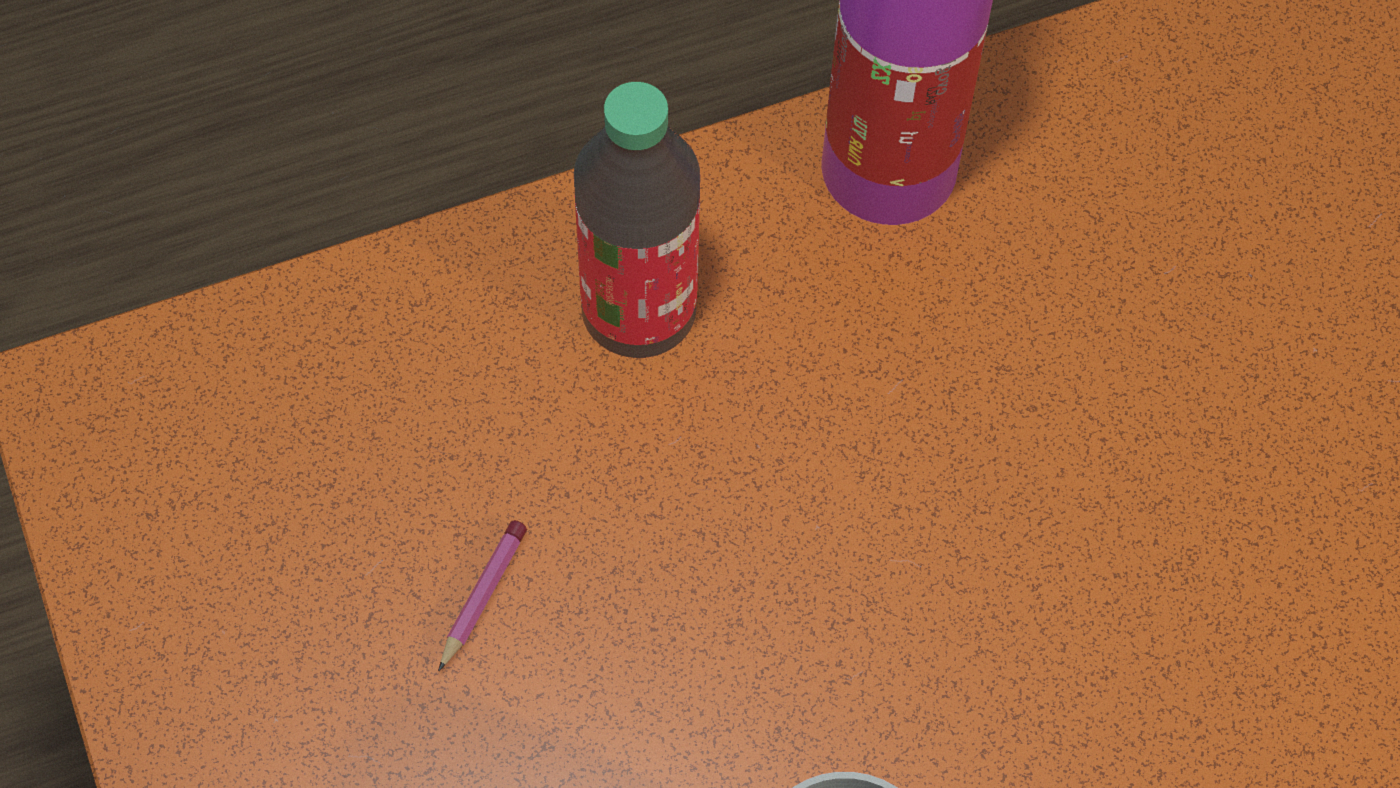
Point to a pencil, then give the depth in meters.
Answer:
[483, 590], 1.213 meters

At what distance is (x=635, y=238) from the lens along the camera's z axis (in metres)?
1.175

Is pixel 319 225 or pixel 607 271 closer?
pixel 607 271

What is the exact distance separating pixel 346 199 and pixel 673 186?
42.23 inches

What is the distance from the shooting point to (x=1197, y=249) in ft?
4.338

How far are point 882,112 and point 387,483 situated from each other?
0.321 m

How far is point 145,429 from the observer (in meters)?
1.262

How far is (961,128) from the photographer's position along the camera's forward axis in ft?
4.171

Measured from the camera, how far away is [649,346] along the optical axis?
127.5cm

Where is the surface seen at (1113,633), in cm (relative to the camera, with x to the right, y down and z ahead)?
(21.0, 12.2, 121.7)

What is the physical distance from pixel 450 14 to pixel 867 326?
1088 millimetres

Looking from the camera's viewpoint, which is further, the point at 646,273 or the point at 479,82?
the point at 479,82

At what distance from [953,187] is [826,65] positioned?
37.19 inches

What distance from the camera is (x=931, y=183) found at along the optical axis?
1.298 metres

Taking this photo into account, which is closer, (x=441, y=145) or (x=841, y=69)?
(x=841, y=69)

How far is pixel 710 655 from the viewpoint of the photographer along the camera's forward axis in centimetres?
120.8

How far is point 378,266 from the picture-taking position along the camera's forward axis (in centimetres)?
130.9

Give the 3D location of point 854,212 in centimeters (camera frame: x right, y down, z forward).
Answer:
(8.5, -10.0, 132.7)
